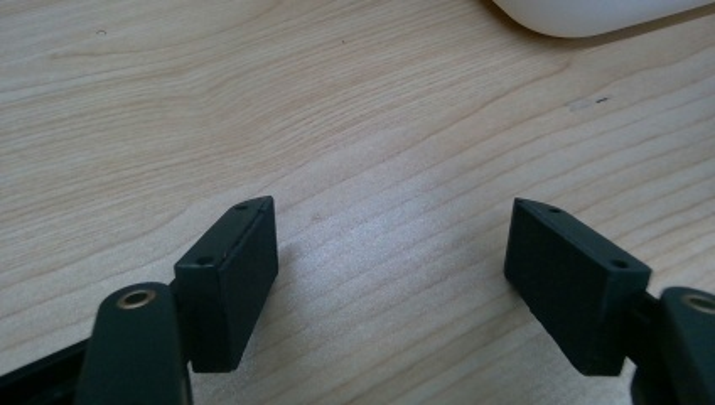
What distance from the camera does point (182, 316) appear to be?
65 millimetres

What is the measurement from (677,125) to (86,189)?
0.687ft

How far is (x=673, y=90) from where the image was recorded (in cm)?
14.3

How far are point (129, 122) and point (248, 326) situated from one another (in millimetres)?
100

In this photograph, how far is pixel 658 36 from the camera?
157 mm

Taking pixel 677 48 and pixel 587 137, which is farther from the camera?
pixel 677 48

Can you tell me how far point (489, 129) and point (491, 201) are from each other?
3.0 cm

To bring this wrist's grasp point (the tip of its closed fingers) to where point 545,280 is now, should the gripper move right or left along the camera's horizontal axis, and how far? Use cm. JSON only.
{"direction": "right", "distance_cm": 3.0}

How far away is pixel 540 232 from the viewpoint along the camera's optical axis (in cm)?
7.9

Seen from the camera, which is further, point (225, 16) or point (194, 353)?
point (225, 16)

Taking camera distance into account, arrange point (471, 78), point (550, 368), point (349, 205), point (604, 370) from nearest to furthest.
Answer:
point (604, 370) → point (550, 368) → point (349, 205) → point (471, 78)

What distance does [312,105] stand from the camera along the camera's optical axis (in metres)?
0.138

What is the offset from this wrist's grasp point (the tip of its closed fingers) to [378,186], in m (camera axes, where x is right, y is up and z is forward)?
(-0.003, 0.013, 0.008)

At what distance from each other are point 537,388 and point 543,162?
0.238 ft

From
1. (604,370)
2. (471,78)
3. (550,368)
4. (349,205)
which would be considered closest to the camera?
(604,370)

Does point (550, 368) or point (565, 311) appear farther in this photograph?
point (550, 368)

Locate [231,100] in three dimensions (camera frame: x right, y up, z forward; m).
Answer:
(-0.048, 0.039, 0.139)

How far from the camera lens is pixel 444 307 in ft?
0.338

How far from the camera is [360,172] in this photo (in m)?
0.124

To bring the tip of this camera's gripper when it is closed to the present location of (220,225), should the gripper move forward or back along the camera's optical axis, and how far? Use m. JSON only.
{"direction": "back", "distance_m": 0.034}

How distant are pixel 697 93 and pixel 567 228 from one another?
0.123 metres

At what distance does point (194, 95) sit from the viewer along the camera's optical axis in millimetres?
139

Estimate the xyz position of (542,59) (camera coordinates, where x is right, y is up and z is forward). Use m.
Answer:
(0.076, 0.059, 0.151)

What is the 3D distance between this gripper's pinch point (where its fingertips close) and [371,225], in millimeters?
5

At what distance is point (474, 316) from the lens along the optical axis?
102mm

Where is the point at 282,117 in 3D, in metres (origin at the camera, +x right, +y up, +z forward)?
(-0.028, 0.032, 0.135)
